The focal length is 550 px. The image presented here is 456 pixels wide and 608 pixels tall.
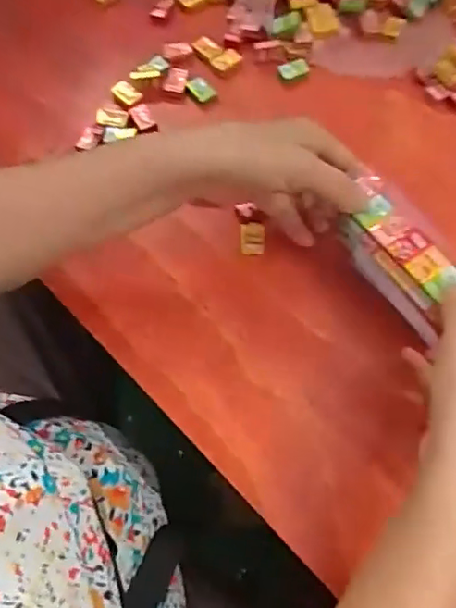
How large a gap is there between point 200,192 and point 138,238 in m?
0.095

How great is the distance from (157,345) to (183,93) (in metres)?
0.227

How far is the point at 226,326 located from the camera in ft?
1.298

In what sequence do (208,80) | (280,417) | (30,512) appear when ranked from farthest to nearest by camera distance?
(208,80)
(280,417)
(30,512)

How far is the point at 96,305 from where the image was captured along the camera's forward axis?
39.9 cm

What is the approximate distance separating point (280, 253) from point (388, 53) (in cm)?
21.8

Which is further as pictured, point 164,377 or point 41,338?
point 41,338

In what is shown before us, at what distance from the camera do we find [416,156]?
0.457 meters

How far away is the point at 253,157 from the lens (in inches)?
12.79

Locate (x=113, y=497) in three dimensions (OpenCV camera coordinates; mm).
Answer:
(-78, 132, 382)

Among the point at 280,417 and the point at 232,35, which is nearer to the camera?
the point at 280,417

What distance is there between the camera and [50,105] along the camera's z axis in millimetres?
478

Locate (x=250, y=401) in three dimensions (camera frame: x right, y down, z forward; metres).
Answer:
(0.016, 0.066, 0.372)

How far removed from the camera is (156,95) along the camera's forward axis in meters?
0.476

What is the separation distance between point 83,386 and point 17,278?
16.3 cm

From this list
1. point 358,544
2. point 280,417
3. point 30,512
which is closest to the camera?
point 30,512

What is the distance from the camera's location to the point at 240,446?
0.357 metres

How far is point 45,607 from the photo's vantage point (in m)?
0.255

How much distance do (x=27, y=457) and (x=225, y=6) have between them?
427mm

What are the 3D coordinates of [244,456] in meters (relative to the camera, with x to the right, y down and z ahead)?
(0.011, 0.099, 0.355)

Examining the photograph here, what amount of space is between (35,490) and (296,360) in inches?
7.19

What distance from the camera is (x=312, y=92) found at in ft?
1.561
